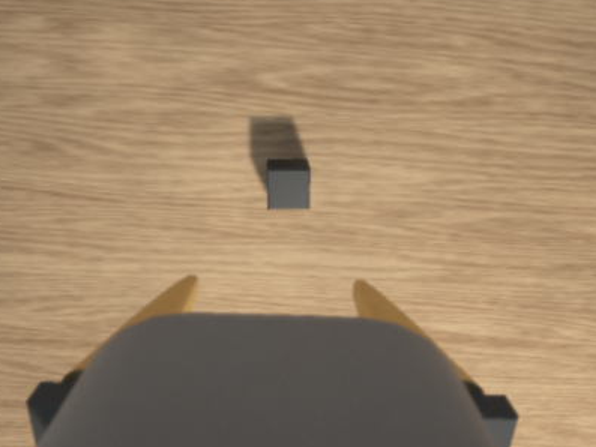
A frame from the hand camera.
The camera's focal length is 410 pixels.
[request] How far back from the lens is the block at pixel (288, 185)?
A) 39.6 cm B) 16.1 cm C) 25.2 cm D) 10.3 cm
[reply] C)
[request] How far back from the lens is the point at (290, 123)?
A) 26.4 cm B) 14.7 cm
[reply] A)
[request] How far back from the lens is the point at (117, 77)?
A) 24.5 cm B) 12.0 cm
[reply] A)
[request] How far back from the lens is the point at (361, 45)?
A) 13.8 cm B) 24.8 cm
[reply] B)
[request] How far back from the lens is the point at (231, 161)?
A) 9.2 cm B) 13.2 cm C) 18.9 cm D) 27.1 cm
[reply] D)
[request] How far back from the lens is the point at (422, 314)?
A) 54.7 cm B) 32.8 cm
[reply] B)
